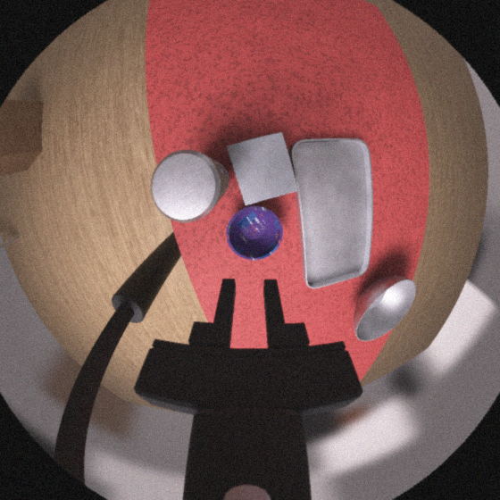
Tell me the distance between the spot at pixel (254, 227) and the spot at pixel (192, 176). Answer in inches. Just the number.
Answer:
6.1
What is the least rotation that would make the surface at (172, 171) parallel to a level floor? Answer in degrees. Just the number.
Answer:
0
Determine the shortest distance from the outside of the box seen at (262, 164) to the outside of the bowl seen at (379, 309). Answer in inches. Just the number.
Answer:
9.8
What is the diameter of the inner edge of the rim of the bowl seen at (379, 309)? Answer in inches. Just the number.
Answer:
6.9
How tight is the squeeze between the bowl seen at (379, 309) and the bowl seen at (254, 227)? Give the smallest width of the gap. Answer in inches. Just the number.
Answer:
8.5
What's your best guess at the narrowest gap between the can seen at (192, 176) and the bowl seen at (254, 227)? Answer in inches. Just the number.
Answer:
1.1
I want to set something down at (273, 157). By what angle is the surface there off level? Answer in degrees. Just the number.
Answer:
0
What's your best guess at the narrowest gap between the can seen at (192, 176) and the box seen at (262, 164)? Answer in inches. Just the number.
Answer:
0.4
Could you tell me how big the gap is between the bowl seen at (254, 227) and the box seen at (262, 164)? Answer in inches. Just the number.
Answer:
0.2
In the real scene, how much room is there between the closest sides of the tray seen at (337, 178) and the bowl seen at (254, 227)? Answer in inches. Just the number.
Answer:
1.5
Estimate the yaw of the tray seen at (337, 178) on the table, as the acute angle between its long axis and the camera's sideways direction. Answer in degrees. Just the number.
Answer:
79
